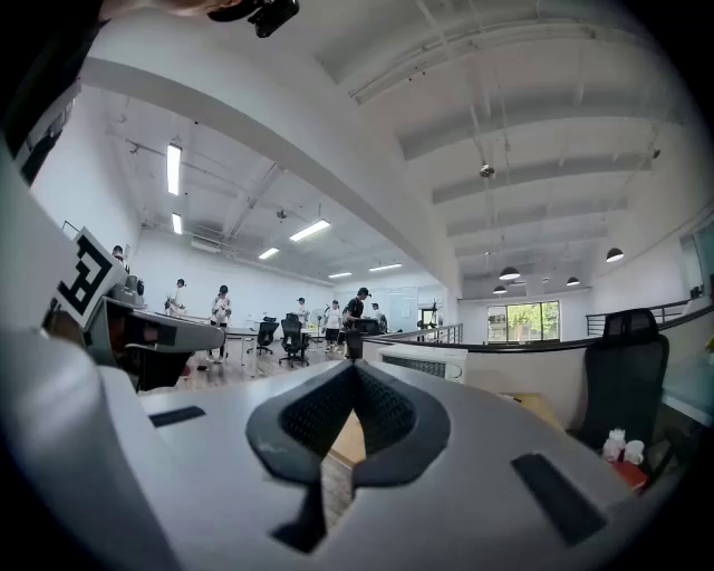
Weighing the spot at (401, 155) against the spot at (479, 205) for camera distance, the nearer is the spot at (401, 155).
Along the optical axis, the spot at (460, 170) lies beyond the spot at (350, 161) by 1.12 metres.
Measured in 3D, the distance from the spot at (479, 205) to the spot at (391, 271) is 3.33 metres.
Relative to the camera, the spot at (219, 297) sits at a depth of 2.82 metres.
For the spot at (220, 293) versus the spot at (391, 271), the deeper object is the spot at (391, 271).
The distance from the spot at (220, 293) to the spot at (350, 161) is 3.41 metres.
